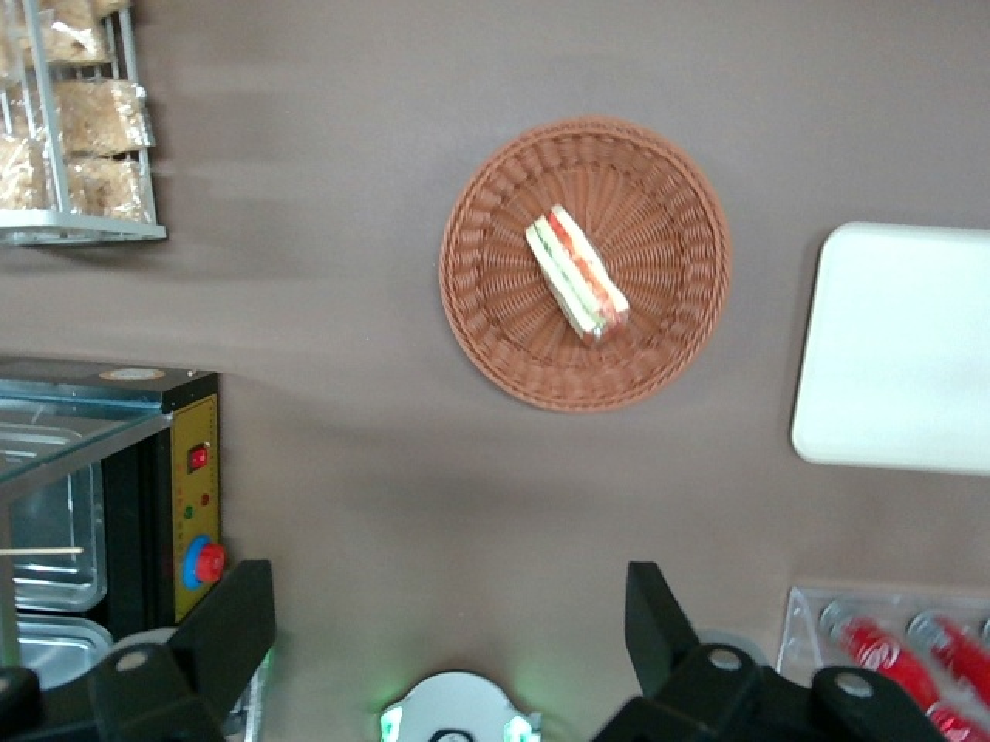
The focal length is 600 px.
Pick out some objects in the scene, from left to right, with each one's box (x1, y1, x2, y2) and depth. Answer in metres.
grey wire rack: [0, 0, 166, 246]; 0.502 m
clear plastic bin: [0, 422, 107, 612]; 0.587 m
black toaster oven: [0, 357, 224, 638]; 0.571 m
wrapped bread: [15, 0, 113, 68]; 0.568 m
clear plastic bin: [17, 615, 113, 689]; 0.609 m
wrapped bread: [54, 79, 153, 156]; 0.591 m
wrapped bread: [67, 158, 152, 223]; 0.604 m
brown wicker basket: [439, 117, 730, 413]; 0.631 m
wrapped sandwich: [526, 204, 630, 345]; 0.567 m
clear plastic bin: [777, 586, 990, 730]; 0.731 m
white cutting board: [792, 223, 990, 475]; 0.671 m
red soda can: [820, 601, 940, 711]; 0.684 m
red soda can: [906, 611, 990, 705]; 0.682 m

